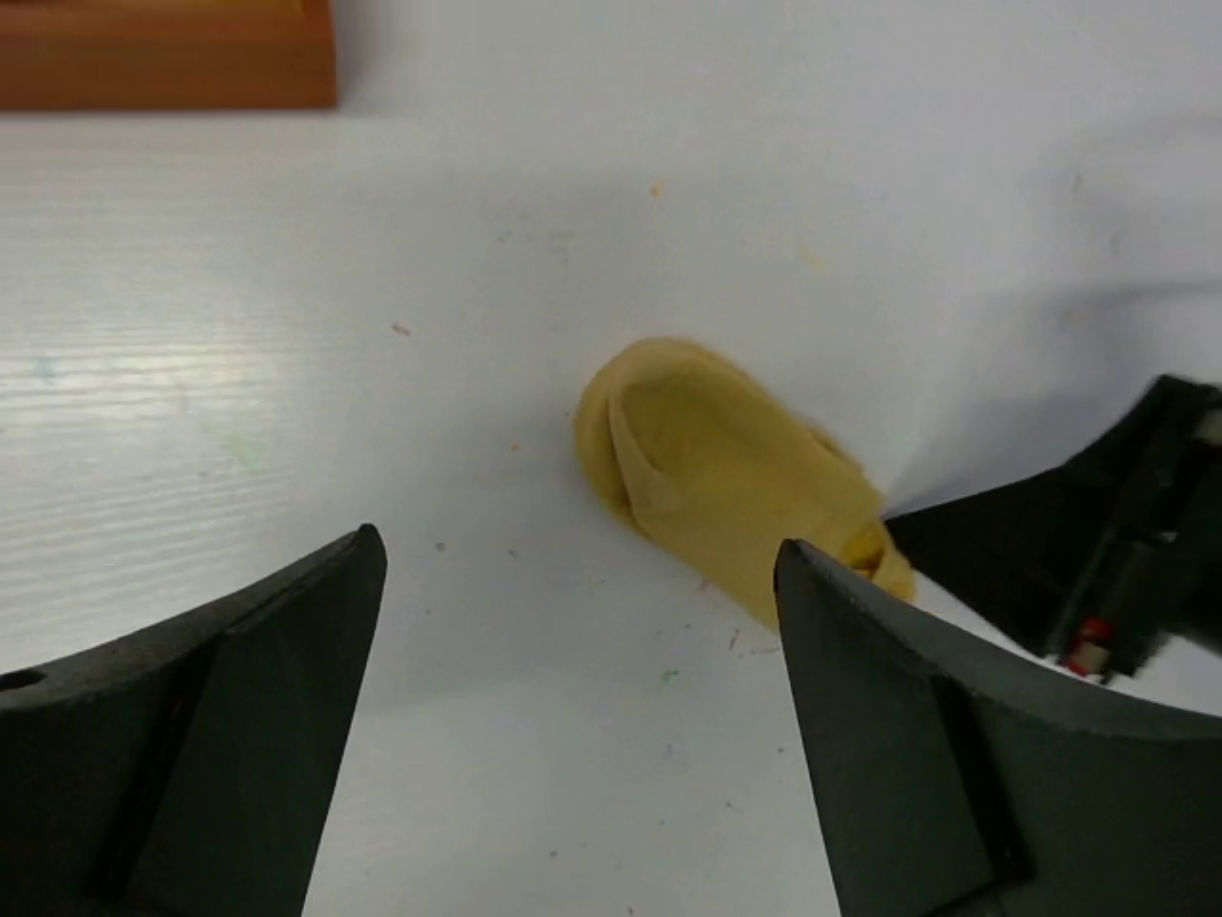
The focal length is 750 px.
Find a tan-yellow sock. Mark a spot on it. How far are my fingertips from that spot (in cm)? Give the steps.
Where the fingertips would meet: at (578, 552), depth ≈ 14.9 cm
Tan-yellow sock: at (690, 449), depth ≈ 27.0 cm
Ahead = object depth − fingertip depth = 27.0 − 14.9 = 12.1 cm
Right of the fingertips ≈ 3.5 cm
Down from the fingertips ≈ -2.3 cm
Straight-line distance = √(ahead² + right² + down²) = √(12.1² + 3.5² + (-2.3)²) = 12.8 cm
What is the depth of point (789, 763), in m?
0.306
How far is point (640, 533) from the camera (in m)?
0.275
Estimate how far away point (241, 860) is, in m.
0.094
